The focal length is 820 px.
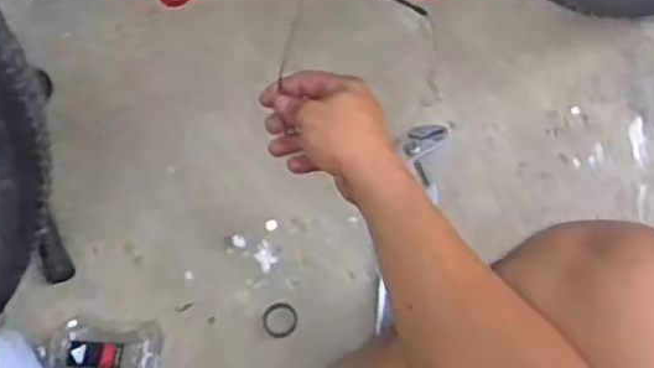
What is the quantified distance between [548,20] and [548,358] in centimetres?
56.1

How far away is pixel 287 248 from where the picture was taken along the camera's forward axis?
856 millimetres

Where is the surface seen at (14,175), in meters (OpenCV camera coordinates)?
(-0.230, -0.007, 0.627)

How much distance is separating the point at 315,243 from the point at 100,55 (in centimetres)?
38.3

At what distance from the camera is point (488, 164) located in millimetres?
885

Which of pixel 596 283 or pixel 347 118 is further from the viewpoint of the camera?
pixel 347 118

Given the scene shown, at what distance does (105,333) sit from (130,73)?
0.337m

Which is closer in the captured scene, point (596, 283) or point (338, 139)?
point (596, 283)

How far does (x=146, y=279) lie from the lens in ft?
2.789

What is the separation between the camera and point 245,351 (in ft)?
2.685

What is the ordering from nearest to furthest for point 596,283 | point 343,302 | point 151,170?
point 596,283 < point 343,302 < point 151,170

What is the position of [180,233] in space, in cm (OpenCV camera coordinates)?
(-15.1, 5.1, 86.7)

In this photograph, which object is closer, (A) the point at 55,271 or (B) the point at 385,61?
(A) the point at 55,271

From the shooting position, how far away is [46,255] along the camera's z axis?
855 mm

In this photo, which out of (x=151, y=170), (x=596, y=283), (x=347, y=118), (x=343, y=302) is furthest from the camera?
(x=151, y=170)

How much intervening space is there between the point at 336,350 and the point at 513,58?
39.3cm

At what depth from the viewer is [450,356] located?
0.519 m

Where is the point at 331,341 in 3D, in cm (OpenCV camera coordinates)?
(0.5, 15.5, 81.7)

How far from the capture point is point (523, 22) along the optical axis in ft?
3.128

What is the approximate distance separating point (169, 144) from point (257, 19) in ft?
0.598

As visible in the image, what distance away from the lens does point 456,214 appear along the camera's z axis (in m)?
0.872

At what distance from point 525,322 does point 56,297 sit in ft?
1.727

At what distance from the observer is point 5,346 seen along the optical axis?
715 mm
